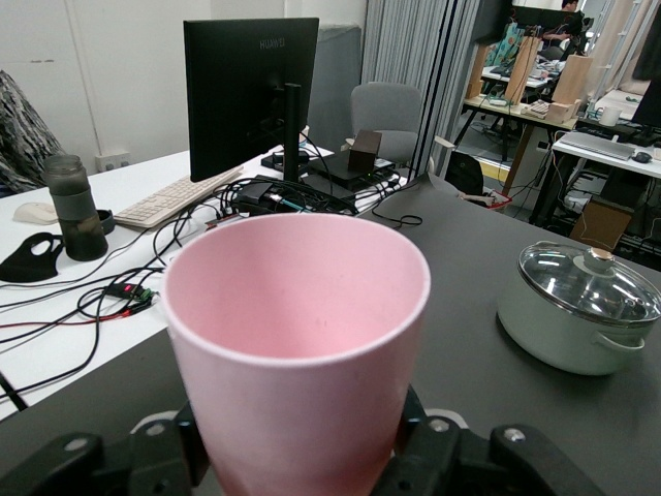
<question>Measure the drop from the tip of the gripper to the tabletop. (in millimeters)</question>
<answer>About 393 millimeters</answer>
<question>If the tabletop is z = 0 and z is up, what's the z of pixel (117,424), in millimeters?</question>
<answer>About 0 millimeters</answer>
